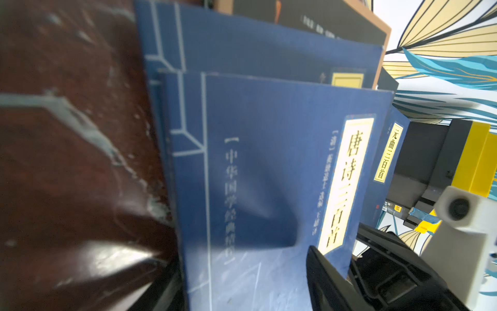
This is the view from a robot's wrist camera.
my fingertips and the large navy book at [290, 175], less than 30 mm apart?
Answer: Nope
